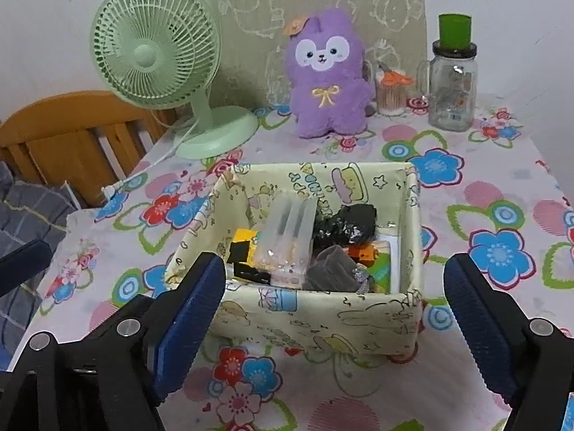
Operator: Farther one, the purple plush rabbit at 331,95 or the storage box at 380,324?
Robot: Farther: the purple plush rabbit
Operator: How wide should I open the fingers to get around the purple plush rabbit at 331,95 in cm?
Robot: Probably around 11.9 centimetres.
